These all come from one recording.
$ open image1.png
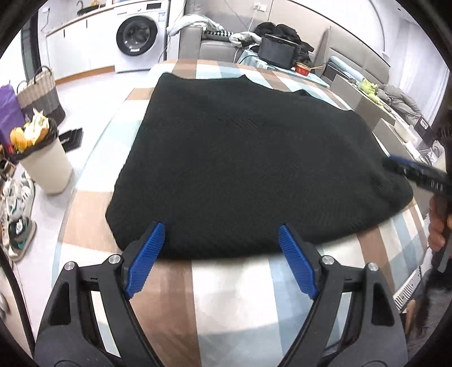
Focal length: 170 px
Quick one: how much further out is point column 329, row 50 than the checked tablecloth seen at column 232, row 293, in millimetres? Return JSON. {"result_mm": 1785}
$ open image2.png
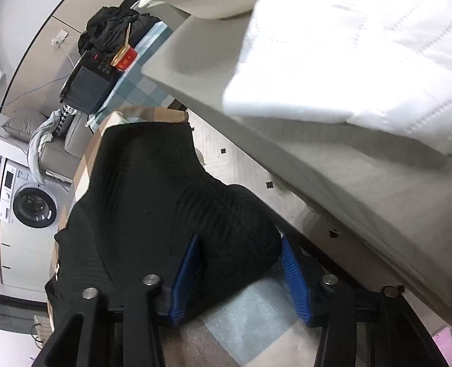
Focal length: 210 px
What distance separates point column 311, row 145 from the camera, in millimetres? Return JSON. {"result_mm": 58}
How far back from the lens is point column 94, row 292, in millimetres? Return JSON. {"result_mm": 65}
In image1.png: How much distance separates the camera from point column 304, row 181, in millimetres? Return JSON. {"result_mm": 185}
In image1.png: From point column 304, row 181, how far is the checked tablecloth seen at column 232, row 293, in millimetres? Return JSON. {"result_mm": 143}
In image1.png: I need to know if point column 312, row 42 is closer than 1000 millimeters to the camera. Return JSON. {"result": false}
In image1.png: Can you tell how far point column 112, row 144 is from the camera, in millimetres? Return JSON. {"result_mm": 233}
